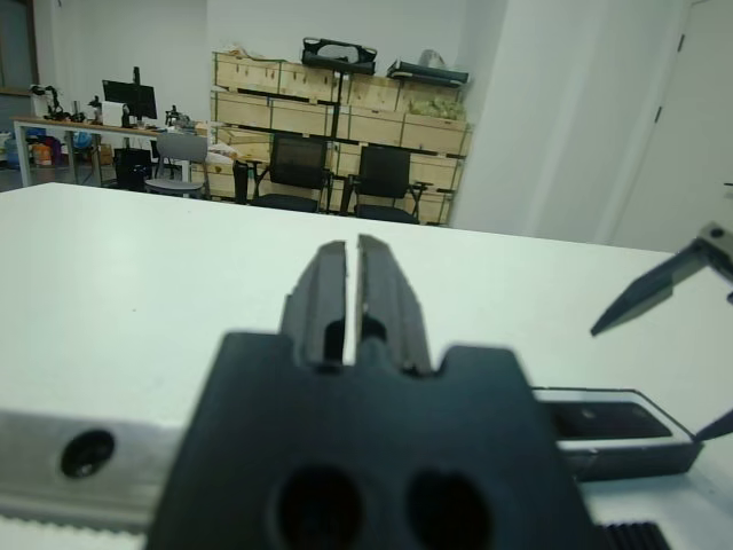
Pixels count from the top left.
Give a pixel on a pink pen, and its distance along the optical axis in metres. I don't see any pink pen in this image.
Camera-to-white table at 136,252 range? 0.38 meters
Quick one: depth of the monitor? 2.68 meters
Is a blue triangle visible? no
